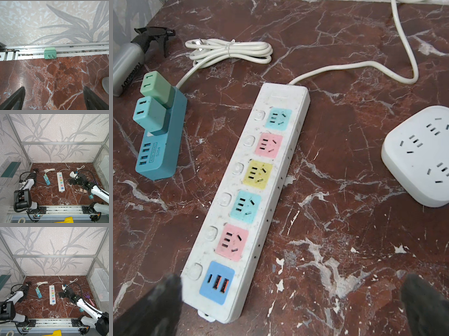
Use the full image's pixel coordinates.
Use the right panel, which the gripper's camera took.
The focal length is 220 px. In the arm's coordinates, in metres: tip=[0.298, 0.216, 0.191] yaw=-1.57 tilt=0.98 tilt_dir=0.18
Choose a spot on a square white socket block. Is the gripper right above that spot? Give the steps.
Square white socket block: at (440, 154)
Where the gripper would land: (327, 284)
Error right in the image ≈ 0.141 m
Error up in the image ≈ 0.121 m
Image right, in the arm's axes = (cos(yaw), sin(yaw)) = (cos(-1.57), sin(-1.57)) = (0.001, -1.000)
Image up, in the arm's axes = (-sin(yaw), cos(yaw)) = (1.000, 0.001)
Move = error right * image right + error up * image up = 0.141 * (0.001, -1.000) + 0.121 * (1.000, 0.001) = (0.121, -0.141) m
New position = tip + move = (0.298, 0.216) + (0.121, -0.141) = (0.419, 0.075) m
Distance to move = sqrt(0.121^2 + (-0.141)^2) = 0.186 m
Lined up (within 0.02 m)? 0.186 >= 0.02, so no
